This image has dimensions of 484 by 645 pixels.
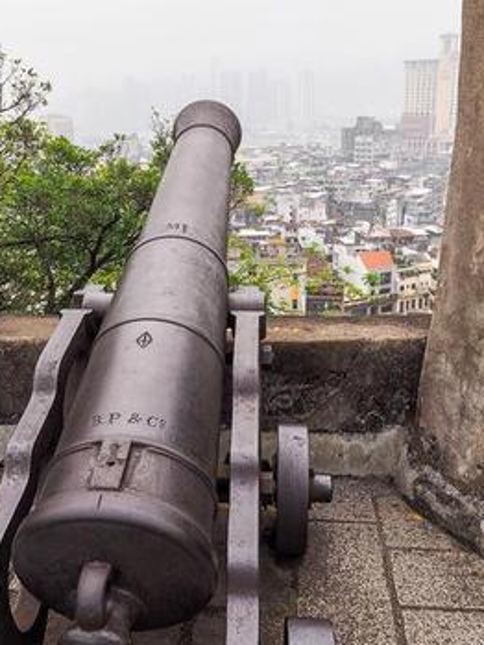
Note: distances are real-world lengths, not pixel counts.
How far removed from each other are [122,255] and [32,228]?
3.80 feet

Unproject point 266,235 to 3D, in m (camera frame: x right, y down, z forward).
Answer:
(0.49, -1.77, 16.07)

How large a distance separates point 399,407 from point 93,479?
2.07 m

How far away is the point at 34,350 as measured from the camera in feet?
11.5

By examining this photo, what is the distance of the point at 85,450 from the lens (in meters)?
1.86

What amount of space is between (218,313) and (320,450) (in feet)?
4.12

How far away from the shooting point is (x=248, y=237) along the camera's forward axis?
44.5 ft

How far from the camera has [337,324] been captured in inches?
149

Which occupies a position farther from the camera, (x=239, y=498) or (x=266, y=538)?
(x=266, y=538)

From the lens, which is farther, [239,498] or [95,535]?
[239,498]

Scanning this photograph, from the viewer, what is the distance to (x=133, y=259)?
264cm

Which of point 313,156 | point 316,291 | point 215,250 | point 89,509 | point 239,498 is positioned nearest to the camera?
point 89,509

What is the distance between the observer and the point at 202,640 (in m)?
2.53

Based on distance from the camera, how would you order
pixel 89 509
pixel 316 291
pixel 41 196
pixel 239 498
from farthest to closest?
1. pixel 316 291
2. pixel 41 196
3. pixel 239 498
4. pixel 89 509

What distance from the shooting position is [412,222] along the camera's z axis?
30136mm

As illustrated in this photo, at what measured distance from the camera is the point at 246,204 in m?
9.96

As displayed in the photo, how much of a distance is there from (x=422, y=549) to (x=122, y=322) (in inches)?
59.3

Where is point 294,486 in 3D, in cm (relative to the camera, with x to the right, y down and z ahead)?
(18, 57, 280)

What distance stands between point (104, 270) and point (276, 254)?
6285mm

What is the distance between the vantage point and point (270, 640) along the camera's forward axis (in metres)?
2.55

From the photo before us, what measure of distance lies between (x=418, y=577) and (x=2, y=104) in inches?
273

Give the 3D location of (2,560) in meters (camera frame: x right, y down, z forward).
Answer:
(-0.61, 0.61, 1.99)

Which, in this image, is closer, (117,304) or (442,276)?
(117,304)
